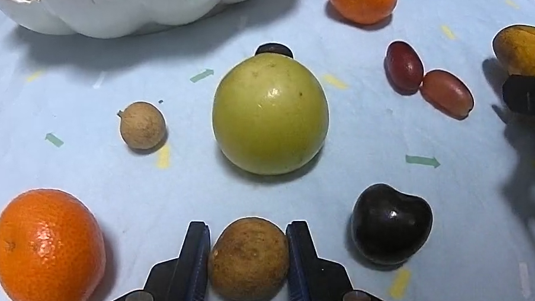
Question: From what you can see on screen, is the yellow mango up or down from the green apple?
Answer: Up

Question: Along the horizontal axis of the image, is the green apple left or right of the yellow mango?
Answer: Left

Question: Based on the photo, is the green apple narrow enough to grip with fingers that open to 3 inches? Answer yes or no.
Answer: Yes

